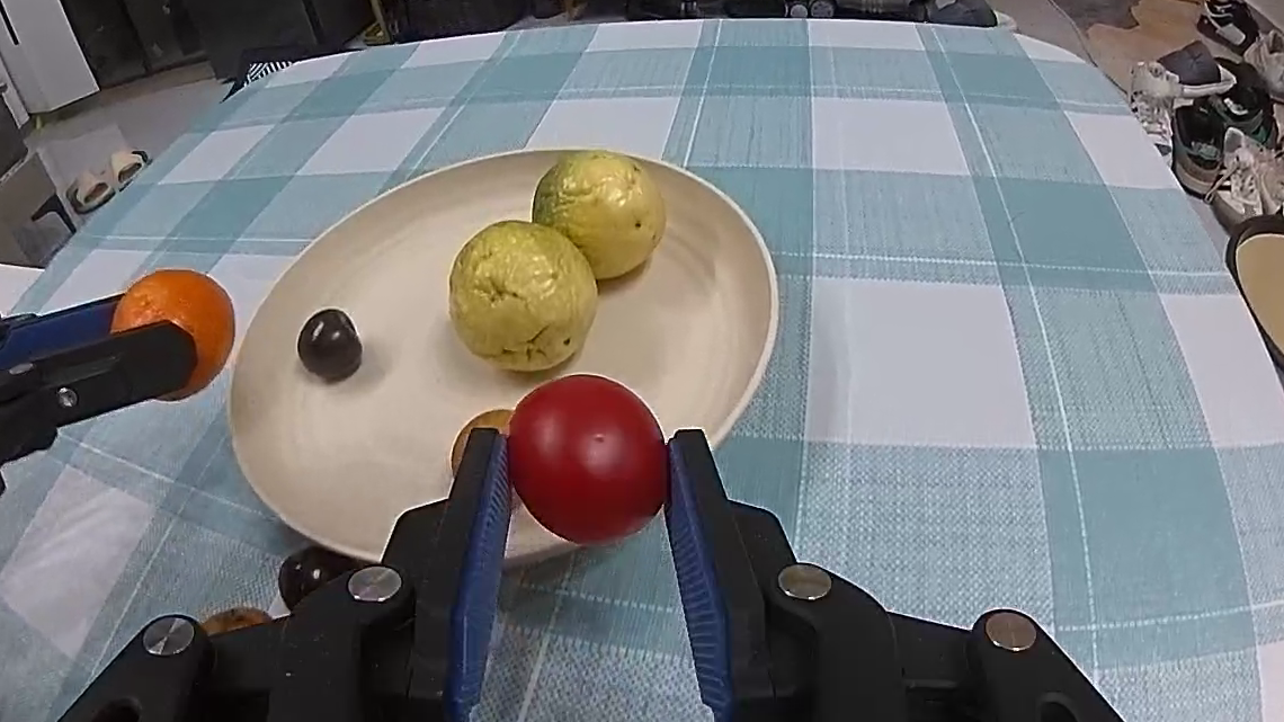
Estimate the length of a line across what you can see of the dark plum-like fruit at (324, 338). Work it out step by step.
Actual span ≈ 2.7 cm
Endpoints: (313, 315), (345, 380)
Apparent span = √((345 − 313)² + (380 − 315)²) = 72 px
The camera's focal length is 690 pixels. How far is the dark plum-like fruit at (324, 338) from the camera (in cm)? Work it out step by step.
Depth = focal length × actual span / apparent span = 690 × 2.7 / 72 = 25.9 cm
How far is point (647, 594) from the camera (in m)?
0.174
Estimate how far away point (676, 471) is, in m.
0.109
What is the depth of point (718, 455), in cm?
20.4
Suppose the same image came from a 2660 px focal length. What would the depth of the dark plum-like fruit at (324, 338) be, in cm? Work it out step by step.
Depth = focal length × actual span / apparent span = 2660 × 2.7 / 72 = 99.8 cm
